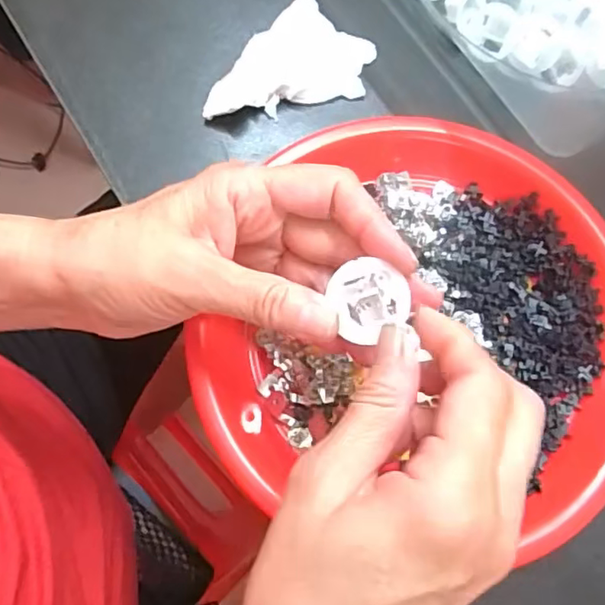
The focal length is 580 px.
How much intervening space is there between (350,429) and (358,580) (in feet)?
0.147

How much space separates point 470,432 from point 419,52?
0.286 metres

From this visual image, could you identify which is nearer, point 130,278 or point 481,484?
point 481,484

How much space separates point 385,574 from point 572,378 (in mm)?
185

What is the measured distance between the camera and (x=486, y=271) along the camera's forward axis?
311 millimetres

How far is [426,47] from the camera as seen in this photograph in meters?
0.371

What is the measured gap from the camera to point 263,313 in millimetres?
216

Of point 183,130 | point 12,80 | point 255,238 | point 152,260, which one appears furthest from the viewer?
point 12,80

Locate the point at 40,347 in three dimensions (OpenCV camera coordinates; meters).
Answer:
(-0.200, 0.035, 0.460)

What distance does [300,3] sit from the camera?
1.158 ft

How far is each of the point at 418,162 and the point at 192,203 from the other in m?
0.158

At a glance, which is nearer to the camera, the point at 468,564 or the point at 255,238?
the point at 468,564

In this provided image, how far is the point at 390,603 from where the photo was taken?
0.157 m

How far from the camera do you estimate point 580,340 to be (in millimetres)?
298

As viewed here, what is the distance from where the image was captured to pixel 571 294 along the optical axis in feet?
1.018

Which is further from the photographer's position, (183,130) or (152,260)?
(183,130)

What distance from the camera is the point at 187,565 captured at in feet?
1.680

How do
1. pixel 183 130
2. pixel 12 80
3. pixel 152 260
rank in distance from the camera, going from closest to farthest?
pixel 152 260
pixel 183 130
pixel 12 80

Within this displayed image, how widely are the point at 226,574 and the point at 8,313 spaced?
1.443 feet

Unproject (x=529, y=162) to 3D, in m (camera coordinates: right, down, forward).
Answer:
(0.131, -0.080, 0.323)

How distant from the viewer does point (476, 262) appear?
0.312 m

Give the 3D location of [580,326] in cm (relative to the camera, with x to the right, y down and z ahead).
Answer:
(15.1, 1.3, 30.1)

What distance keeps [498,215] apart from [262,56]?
0.165 meters
